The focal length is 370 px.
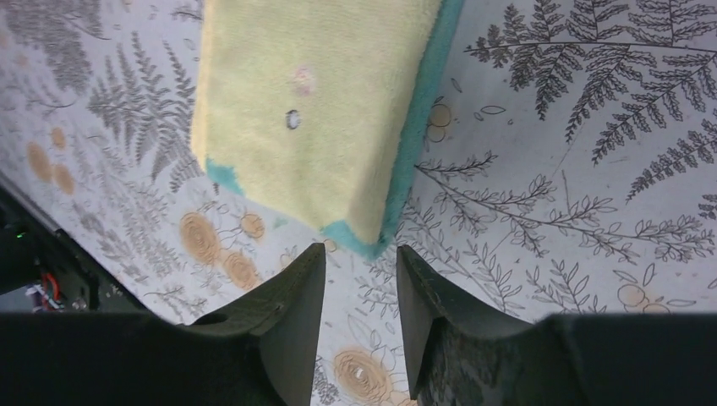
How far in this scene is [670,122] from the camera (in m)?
0.124

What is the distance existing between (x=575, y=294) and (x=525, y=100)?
8.4cm

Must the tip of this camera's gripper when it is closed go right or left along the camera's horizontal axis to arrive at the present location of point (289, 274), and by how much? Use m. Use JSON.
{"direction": "left", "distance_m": 0.020}

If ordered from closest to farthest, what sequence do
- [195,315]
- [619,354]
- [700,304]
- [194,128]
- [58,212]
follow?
[619,354] → [700,304] → [194,128] → [195,315] → [58,212]

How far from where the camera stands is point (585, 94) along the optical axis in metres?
0.133

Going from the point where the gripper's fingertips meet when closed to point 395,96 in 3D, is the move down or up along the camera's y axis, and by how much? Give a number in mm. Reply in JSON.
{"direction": "up", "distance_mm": 63}

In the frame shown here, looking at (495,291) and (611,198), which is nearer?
(611,198)

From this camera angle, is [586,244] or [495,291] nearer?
[586,244]

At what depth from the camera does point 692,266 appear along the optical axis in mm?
133

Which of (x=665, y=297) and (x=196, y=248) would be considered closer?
(x=665, y=297)

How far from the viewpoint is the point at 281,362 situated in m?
0.074

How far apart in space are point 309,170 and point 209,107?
0.069 m

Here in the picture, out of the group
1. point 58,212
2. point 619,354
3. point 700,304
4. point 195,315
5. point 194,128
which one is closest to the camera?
point 619,354

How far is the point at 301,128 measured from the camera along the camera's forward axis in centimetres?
17.4

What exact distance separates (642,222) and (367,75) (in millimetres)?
120

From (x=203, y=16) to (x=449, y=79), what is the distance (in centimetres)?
14.4

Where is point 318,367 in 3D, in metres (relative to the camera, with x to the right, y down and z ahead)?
(-0.029, 0.107, 0.244)

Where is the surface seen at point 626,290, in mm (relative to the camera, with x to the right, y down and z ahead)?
(106, 33, 145)

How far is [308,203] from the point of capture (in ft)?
0.611

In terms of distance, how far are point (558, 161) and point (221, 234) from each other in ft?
0.680

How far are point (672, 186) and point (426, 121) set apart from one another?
9.3cm

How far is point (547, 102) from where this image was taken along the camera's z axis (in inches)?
5.47

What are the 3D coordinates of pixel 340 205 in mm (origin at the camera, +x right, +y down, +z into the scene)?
(-10, -1, 176)

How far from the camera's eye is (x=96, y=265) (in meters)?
0.351

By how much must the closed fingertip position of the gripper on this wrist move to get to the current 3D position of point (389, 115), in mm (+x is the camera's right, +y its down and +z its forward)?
(12, -56, 3)

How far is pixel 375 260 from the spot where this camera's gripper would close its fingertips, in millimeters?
49

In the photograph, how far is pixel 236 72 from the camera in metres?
0.182
